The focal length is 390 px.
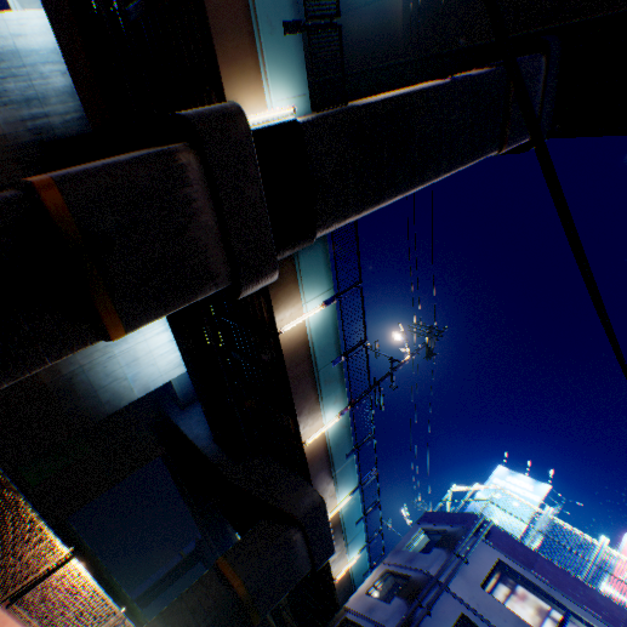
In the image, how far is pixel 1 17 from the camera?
483 inches

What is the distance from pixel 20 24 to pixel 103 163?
1014cm

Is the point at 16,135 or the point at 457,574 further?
the point at 457,574

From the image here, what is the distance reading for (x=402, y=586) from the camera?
1801cm

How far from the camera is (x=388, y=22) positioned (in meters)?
21.0

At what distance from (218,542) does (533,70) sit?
4780 cm

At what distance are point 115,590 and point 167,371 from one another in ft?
52.2

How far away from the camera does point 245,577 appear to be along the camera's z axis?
13.2m

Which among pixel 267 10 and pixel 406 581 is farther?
pixel 406 581

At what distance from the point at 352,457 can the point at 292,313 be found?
847 cm

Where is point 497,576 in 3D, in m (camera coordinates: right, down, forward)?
(8.04, 11.69, 17.03)

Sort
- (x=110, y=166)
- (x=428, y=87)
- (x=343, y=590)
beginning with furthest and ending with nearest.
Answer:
(x=343, y=590), (x=428, y=87), (x=110, y=166)

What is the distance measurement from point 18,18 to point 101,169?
10480mm

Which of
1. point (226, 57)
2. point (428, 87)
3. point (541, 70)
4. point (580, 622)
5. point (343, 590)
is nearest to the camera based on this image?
point (226, 57)

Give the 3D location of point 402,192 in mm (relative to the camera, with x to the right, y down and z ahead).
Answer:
(2839, -3922, 13378)

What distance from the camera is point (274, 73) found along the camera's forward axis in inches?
382

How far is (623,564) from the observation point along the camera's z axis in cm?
1804

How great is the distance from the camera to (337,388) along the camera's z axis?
15.0 meters

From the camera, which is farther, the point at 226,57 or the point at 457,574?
the point at 457,574

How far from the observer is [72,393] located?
53.7ft

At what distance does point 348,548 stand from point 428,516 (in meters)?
5.03

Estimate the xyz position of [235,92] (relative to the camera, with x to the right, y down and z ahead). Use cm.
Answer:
(-184, -502, 916)

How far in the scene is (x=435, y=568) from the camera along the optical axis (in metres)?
17.0
